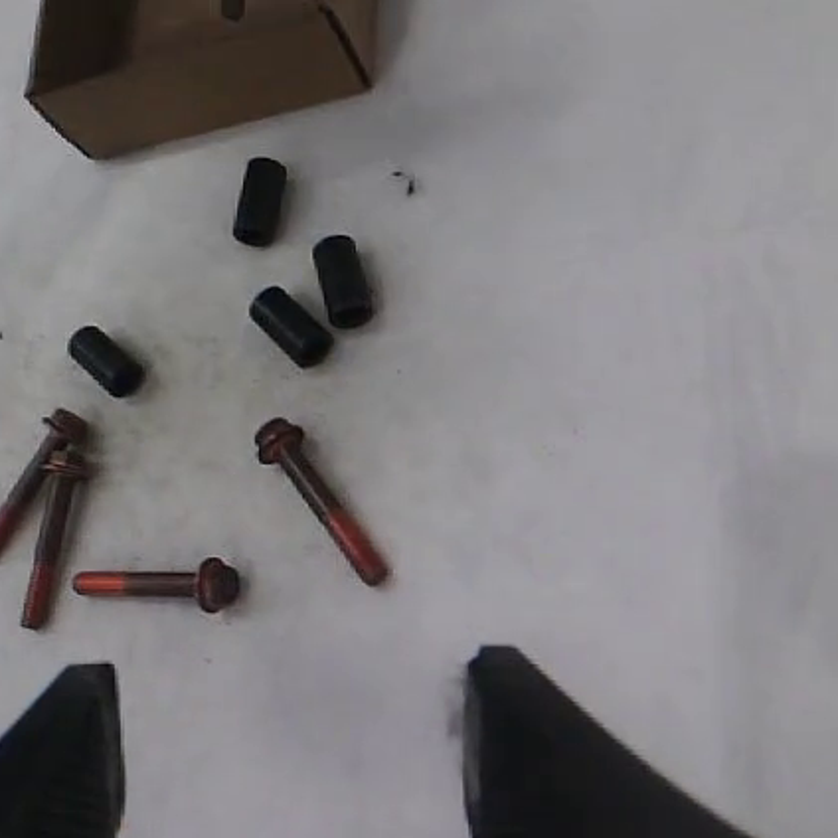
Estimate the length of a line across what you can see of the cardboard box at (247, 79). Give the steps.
Actual size ≈ 15.5 cm
Edge pixels: (30, 79), (370, 79)
Size in pixels = 370 - 30 = 340 px
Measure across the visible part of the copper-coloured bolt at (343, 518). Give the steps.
Actual size ≈ 7.1 cm
Edge pixels: (264, 425), (388, 571)
Size in pixels = √((388 - 264)² + (571 - 425)²) = 192 px
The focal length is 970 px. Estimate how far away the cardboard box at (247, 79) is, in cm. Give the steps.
Depth = focal length × actual size / size in pixels = 970 × 15.5 / 340 = 44.2 cm
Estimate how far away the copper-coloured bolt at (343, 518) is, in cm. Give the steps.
Depth = focal length × actual size / size in pixels = 970 × 7.1 / 192 = 35.9 cm
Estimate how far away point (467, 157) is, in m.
0.379
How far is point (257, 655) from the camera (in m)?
0.349
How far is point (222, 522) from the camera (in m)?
0.374
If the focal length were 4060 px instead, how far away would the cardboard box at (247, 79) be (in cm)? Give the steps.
Depth = focal length × actual size / size in pixels = 4060 × 15.5 / 340 = 185.1 cm
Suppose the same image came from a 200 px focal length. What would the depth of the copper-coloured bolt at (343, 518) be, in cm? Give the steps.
Depth = focal length × actual size / size in pixels = 200 × 7.1 / 192 = 7.4 cm
